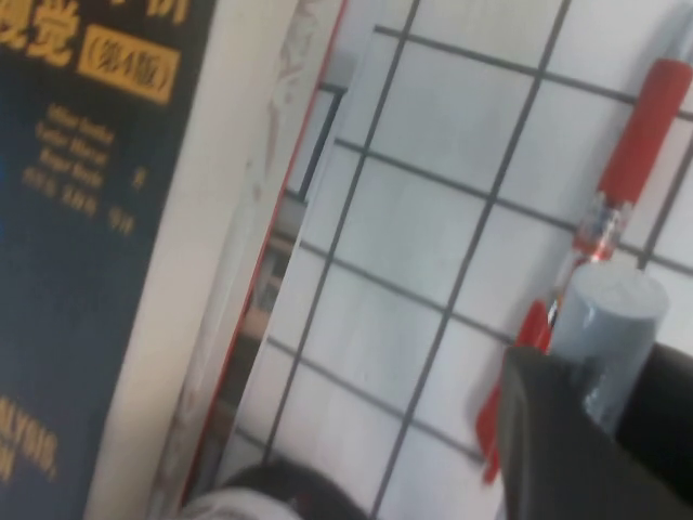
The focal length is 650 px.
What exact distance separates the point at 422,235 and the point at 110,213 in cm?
10.3

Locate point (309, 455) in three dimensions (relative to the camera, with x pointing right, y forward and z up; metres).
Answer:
(-0.011, 0.250, -0.072)

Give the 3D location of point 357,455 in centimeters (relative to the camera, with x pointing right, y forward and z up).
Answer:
(0.7, 24.3, -7.0)

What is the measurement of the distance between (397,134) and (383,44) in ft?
0.104

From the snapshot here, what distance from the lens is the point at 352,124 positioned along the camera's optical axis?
0.235m

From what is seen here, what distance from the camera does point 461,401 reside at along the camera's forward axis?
0.221 metres

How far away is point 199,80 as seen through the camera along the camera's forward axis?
7.55 inches

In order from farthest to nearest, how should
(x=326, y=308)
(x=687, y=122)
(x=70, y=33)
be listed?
(x=326, y=308)
(x=70, y=33)
(x=687, y=122)

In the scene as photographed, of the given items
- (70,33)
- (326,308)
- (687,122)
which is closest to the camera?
(687,122)

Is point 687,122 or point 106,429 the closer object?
point 687,122

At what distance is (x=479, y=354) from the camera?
0.217 m

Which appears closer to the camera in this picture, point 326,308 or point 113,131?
point 113,131

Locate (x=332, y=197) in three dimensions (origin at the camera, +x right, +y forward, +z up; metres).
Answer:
(-0.002, 0.240, 0.026)

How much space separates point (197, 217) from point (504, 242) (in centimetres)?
10.0

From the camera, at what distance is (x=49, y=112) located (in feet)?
0.727

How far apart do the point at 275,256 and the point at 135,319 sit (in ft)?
0.202

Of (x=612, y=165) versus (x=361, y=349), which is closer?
(x=612, y=165)

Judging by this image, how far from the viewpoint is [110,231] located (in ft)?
0.691

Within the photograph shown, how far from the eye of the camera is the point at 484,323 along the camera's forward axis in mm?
216

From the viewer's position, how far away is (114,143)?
0.684 ft

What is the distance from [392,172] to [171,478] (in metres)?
0.147

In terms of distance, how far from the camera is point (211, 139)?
204mm

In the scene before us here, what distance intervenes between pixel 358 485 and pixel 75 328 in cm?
11.6
